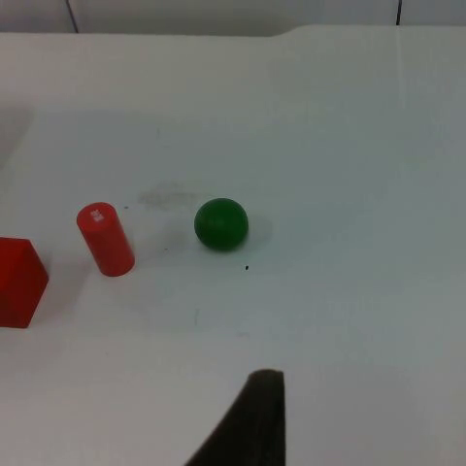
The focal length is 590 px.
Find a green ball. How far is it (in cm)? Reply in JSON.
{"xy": [221, 223], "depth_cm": 47.4}
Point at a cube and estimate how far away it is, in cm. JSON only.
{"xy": [19, 282], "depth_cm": 43.2}
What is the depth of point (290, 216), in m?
0.526
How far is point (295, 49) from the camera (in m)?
0.700
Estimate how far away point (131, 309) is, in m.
0.461
